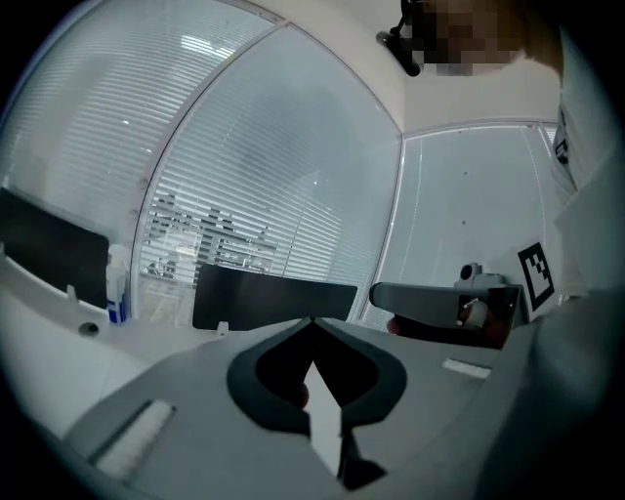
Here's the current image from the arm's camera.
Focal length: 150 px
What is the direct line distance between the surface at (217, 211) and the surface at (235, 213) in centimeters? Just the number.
5.9
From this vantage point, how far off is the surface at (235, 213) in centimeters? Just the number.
44.0
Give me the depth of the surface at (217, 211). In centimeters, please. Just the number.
40.5
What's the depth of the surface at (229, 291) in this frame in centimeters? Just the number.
43.3
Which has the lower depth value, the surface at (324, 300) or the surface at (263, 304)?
surface at (263, 304)
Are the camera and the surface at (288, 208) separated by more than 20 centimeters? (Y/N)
Y
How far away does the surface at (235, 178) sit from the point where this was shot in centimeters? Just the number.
41.6
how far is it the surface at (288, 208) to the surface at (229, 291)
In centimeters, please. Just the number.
36.0
